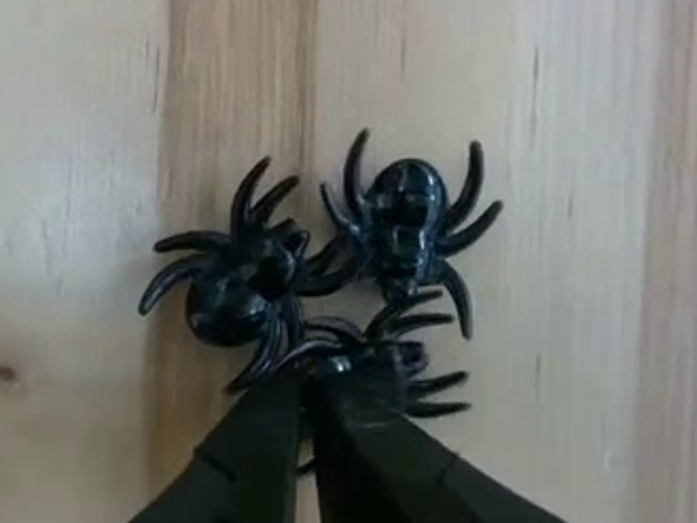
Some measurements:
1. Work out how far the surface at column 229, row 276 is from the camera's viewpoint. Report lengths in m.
0.082 m.
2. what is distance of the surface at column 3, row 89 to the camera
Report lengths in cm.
7.5 cm.
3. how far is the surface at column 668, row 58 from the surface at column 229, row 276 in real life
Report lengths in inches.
2.4 in.
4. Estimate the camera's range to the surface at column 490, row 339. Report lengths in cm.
9.0 cm.
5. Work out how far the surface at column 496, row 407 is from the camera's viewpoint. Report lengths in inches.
3.6 in.
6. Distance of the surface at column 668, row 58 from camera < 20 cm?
Yes.
